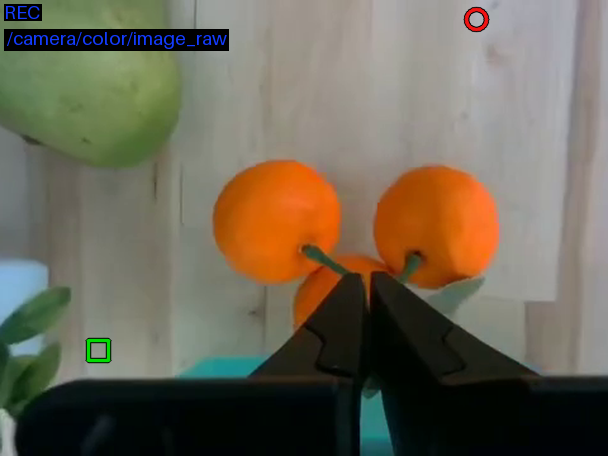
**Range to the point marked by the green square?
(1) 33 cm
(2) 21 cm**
(2)

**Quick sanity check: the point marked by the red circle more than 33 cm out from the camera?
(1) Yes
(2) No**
(2)

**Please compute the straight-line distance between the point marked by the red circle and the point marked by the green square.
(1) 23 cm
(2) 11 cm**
(1)

